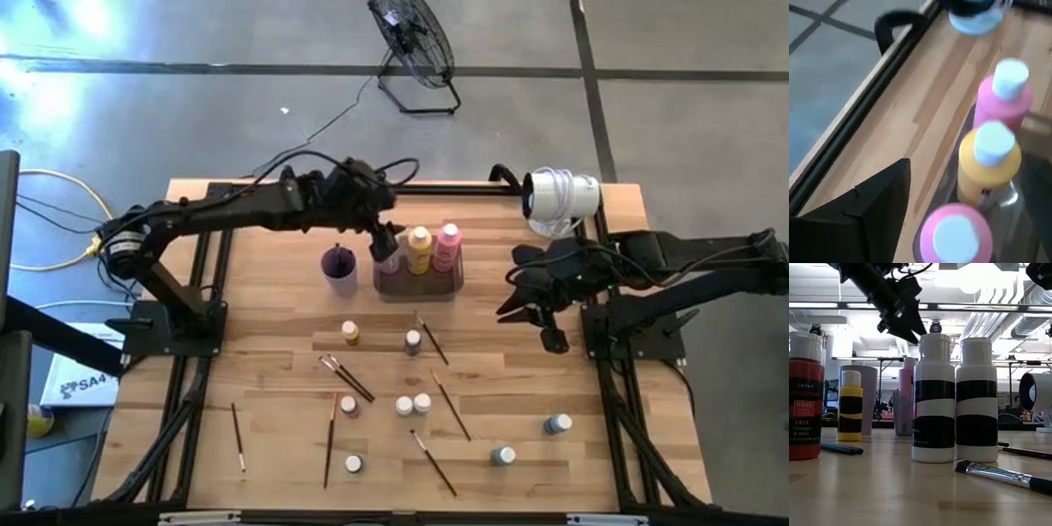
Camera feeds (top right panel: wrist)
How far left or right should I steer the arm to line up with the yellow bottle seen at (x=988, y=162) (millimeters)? right: 22
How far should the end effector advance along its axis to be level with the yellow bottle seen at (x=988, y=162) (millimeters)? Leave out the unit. 63
